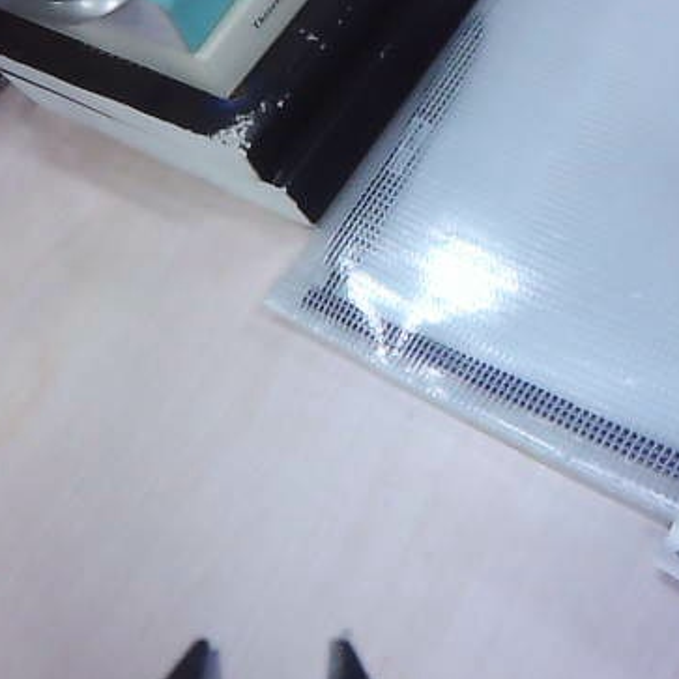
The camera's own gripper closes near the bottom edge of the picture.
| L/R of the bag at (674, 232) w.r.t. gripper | right |
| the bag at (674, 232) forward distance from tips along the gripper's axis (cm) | 21 |
